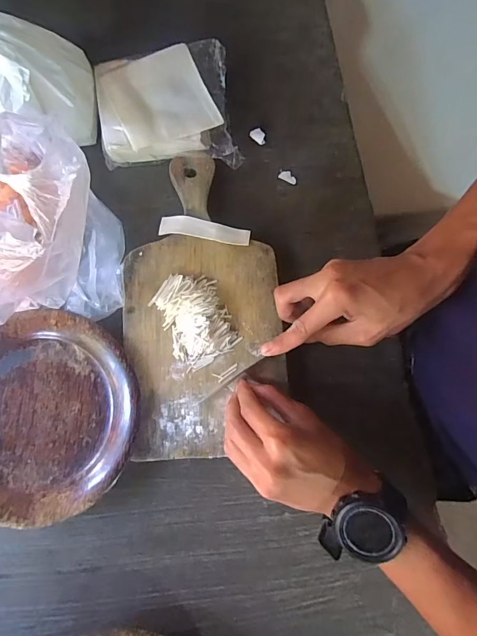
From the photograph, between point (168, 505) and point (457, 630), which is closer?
point (457, 630)

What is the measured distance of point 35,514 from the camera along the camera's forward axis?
0.32m

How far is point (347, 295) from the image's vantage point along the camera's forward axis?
0.32 meters

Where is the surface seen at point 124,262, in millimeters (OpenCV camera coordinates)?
(-122, -58, 383)

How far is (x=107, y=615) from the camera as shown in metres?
0.34

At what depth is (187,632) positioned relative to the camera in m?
0.34

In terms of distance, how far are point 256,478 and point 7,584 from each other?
10.08 inches

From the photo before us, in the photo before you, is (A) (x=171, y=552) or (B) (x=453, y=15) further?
(B) (x=453, y=15)

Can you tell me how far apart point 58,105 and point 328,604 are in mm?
536

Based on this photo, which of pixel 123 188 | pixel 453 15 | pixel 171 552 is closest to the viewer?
pixel 171 552

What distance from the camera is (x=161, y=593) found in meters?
0.35

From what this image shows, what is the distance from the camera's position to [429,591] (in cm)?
30.3

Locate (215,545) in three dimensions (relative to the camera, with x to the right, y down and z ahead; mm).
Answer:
(-25, 212, 360)

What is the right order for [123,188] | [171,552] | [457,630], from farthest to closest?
[123,188] > [171,552] > [457,630]

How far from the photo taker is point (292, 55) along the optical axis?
1.525ft

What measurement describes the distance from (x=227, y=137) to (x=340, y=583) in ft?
1.48

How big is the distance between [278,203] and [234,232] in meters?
0.07

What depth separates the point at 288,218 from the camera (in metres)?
0.43

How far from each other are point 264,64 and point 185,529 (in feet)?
1.71

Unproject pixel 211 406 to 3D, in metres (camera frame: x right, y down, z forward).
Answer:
(-0.029, 0.085, 0.369)

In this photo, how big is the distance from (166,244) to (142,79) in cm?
17.7

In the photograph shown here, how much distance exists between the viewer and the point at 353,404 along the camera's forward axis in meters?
0.40

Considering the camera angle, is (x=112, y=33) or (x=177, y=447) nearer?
(x=177, y=447)
